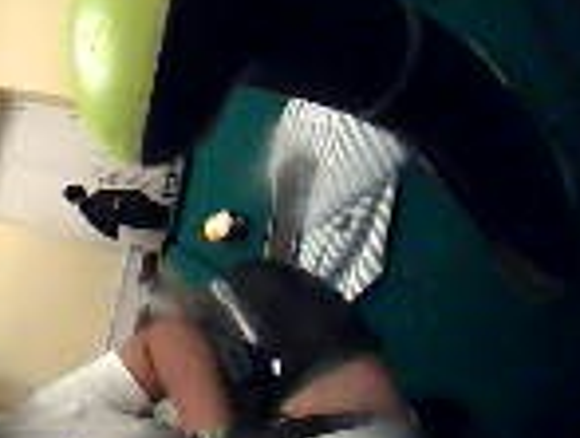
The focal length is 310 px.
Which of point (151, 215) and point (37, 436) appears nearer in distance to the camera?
point (37, 436)

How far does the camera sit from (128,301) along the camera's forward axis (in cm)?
260.3

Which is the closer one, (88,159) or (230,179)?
(230,179)

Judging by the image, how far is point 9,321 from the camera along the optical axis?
1.865m

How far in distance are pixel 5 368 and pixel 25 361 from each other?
20.7 centimetres

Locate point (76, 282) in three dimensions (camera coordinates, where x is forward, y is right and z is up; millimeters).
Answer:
(2372, -1891, -662)

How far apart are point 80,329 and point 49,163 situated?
6.111 feet

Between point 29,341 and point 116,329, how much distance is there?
2.726 ft

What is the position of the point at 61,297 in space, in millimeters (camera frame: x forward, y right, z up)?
(2237, -1977, -813)

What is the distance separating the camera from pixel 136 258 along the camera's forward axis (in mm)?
2776

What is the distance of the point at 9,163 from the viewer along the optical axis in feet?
7.554

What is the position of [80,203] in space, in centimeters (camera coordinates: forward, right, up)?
(235.0, -185.1, 12.3)

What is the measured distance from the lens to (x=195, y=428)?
32.8 centimetres

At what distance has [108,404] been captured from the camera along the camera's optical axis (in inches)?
17.76

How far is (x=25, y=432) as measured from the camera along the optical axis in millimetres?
325

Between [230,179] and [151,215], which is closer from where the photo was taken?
[230,179]

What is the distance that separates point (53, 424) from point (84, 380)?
109mm

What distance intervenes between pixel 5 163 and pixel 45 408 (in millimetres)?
3339

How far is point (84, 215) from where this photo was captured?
2.373 m

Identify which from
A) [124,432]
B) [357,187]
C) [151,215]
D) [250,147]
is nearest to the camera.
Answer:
[357,187]

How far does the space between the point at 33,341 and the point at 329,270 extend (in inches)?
114.73

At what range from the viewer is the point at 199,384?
379mm

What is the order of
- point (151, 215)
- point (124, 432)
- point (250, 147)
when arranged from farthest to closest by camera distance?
point (151, 215) → point (250, 147) → point (124, 432)
